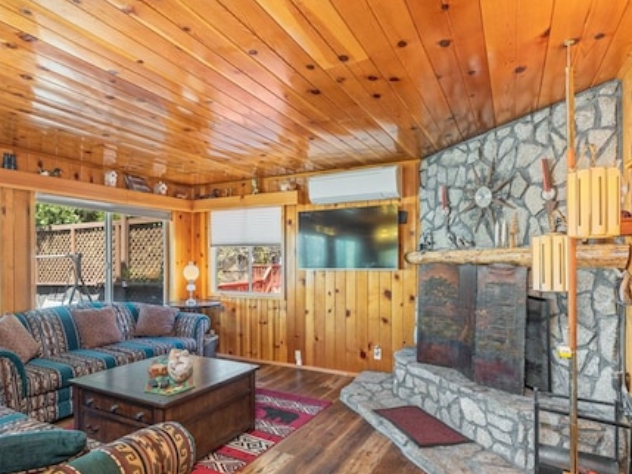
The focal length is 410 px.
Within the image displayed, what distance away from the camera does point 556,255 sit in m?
1.59

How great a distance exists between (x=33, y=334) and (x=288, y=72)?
3.11m

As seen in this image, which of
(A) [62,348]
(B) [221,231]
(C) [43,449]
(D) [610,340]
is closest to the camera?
(C) [43,449]

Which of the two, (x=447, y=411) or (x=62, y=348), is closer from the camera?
(x=447, y=411)

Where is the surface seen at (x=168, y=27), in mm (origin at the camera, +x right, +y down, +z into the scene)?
(-636, -890, 1796)

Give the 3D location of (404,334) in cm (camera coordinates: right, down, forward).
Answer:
(93, 105, 432)

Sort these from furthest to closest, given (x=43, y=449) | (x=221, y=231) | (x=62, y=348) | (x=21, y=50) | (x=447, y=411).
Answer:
(x=221, y=231), (x=62, y=348), (x=447, y=411), (x=21, y=50), (x=43, y=449)

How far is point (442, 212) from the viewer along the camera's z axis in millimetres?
3948

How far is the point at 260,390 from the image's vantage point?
155 inches

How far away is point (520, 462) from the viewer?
2369 millimetres

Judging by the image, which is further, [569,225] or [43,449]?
[569,225]

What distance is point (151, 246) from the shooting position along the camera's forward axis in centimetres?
542

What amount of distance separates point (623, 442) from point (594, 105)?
1.87 meters

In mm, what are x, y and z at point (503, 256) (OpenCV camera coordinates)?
(1240, 144, 2785)

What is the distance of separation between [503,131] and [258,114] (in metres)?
1.88

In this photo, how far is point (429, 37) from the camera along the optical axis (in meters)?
1.93

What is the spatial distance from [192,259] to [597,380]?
475 centimetres

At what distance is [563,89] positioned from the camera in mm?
2544

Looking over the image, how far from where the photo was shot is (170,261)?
17.9 ft

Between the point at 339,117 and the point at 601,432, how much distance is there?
8.19 ft

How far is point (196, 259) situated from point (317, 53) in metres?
4.21

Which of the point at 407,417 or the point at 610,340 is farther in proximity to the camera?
the point at 407,417

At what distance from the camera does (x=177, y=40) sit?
1905mm
